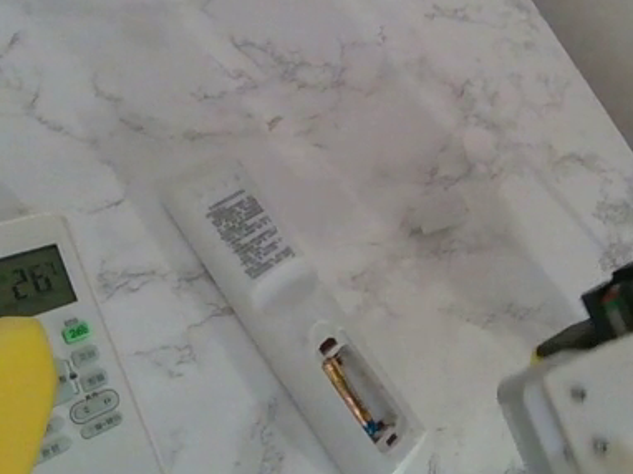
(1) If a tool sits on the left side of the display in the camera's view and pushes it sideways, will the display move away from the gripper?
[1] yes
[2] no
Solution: [2] no
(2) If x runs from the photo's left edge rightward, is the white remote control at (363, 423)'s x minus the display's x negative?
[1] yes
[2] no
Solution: [2] no
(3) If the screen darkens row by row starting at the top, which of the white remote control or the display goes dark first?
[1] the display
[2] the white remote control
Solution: [1] the display
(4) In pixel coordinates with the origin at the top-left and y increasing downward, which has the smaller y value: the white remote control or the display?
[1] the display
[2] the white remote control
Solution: [1] the display
